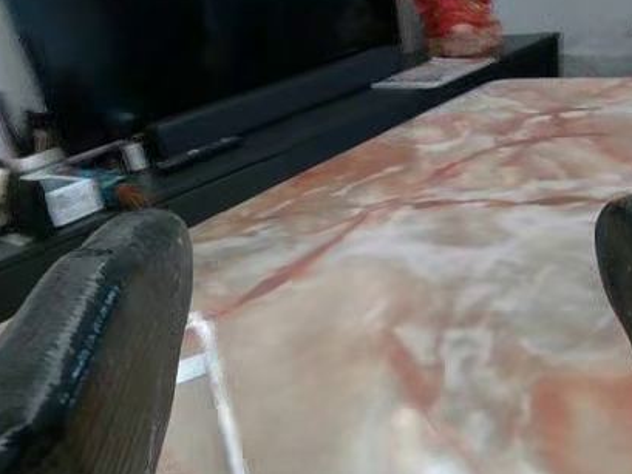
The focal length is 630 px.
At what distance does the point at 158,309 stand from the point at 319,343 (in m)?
0.25

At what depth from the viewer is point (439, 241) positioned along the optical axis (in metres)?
0.40

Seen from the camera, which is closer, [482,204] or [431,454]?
[431,454]

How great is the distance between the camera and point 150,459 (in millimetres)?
78

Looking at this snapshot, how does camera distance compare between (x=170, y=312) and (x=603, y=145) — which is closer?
(x=170, y=312)

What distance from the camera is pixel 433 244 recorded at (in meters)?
0.40

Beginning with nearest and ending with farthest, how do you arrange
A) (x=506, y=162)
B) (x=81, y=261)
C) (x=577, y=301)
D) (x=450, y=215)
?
(x=81, y=261) → (x=577, y=301) → (x=450, y=215) → (x=506, y=162)

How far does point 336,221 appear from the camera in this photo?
0.47 metres

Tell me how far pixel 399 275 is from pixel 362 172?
0.685ft

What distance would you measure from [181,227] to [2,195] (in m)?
1.29

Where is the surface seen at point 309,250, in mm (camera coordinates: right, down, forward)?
(-5, 10, 430)

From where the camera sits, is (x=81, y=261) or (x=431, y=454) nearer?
(x=81, y=261)

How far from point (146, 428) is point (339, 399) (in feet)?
0.69

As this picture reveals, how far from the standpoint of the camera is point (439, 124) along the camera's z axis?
653 mm

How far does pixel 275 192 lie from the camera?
56.4cm

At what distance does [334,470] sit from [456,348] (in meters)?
0.09

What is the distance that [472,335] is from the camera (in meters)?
0.30

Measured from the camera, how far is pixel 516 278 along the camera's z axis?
337 millimetres

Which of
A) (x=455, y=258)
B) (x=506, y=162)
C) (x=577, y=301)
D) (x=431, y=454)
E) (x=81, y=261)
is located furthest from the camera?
(x=506, y=162)

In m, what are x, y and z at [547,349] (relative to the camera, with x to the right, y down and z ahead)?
(0.104, 0.051, 0.276)

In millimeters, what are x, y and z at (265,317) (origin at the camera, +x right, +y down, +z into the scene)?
(-29, 46, 356)

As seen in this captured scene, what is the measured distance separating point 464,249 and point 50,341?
341mm

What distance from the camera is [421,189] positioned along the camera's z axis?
489 millimetres
